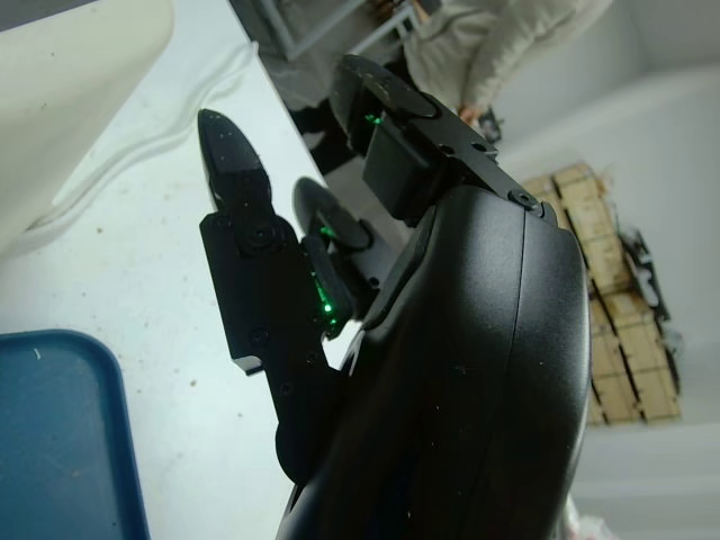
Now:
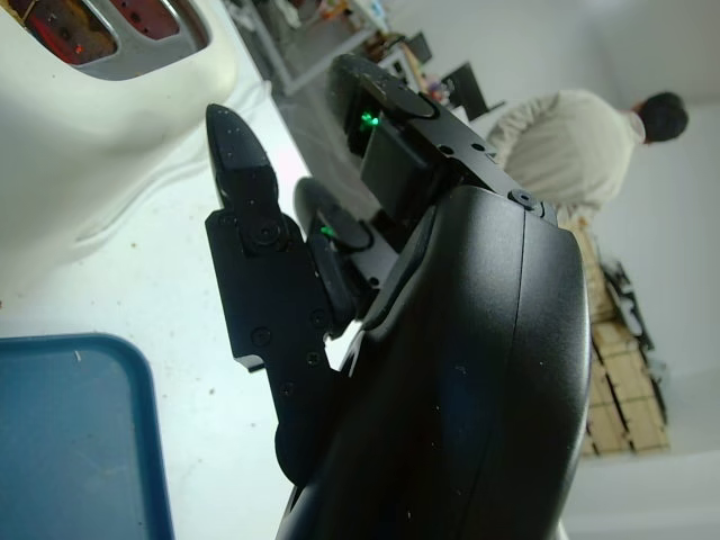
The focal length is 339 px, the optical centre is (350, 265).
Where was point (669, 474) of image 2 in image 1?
[680, 443]
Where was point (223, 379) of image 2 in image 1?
[206, 370]
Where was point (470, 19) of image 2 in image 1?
out of view
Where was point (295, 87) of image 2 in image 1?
[298, 51]
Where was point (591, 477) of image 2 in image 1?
[599, 446]
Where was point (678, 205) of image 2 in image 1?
[704, 170]
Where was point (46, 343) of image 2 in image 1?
[0, 343]
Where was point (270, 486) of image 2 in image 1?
[259, 477]
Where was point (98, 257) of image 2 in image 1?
[58, 245]
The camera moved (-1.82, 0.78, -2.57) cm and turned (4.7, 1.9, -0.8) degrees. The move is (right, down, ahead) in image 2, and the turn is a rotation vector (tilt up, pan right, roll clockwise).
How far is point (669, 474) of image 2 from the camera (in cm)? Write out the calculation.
In image 1: (680, 443)
Lens distortion: too large to triangulate
Depth by eye ≈ 259.9 cm
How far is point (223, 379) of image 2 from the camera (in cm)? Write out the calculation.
In image 1: (206, 370)
Lens distortion: small
Corrected for the turn = (206, 370) rotated by (-4.7, -1.9, 0.8) degrees = (186, 401)
Shift in x = 186 - 223 = -37 px
Pixels from centre = 186 - 350 = -164 px
Depth = (focal length · move right - pixels from centre · move ahead) / shift = (339 · (-1.82) - (-164) · (-2.57)) / (-37) = (-616.98 - 421.48) / (-37) = -1038.46 / (-37) = 28.1 cm
